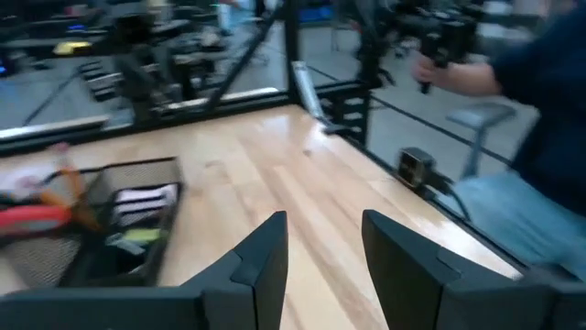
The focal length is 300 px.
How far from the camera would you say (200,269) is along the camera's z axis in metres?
0.319

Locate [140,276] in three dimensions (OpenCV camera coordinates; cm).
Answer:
(-14.5, 10.2, 27.6)

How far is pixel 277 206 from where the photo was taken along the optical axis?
16.03 inches

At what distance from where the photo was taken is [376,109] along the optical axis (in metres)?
2.941

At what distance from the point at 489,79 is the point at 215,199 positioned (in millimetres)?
640

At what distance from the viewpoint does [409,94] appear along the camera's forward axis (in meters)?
3.265

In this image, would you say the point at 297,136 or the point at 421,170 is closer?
the point at 421,170

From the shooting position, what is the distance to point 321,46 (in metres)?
5.397

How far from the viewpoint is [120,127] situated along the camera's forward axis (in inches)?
24.87

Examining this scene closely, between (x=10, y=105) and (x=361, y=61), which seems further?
(x=10, y=105)

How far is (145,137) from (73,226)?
13.89 inches

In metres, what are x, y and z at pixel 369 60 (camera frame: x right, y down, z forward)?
(0.200, -0.289, 0.800)

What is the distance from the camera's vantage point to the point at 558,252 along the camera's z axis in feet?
1.777

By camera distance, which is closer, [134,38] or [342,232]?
[342,232]

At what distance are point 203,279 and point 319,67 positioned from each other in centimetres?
459.6

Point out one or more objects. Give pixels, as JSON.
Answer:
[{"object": "person", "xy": [558, 110]}]

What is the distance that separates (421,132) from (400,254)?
2.614 metres

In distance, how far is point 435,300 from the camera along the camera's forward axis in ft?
0.197
